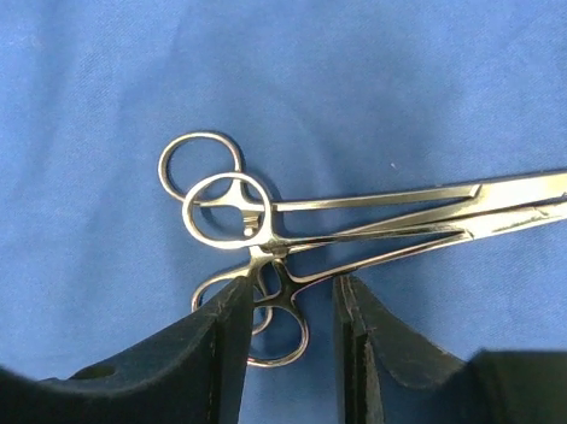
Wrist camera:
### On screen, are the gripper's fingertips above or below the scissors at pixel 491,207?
below

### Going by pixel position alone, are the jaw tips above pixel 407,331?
yes

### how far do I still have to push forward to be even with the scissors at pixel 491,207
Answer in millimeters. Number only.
8

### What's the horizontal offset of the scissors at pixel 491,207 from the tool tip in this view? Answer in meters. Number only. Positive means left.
-0.058

